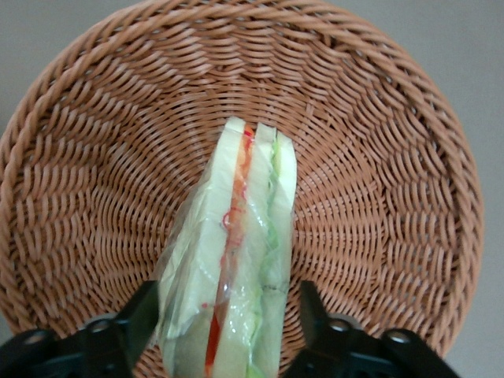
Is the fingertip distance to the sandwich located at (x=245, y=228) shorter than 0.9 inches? Nope.
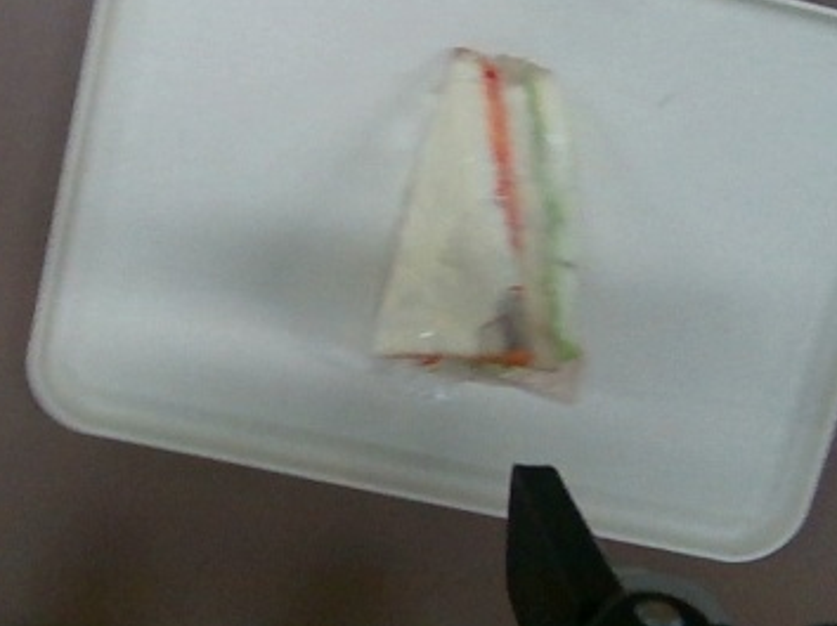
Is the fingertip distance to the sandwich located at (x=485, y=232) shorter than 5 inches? Nope.
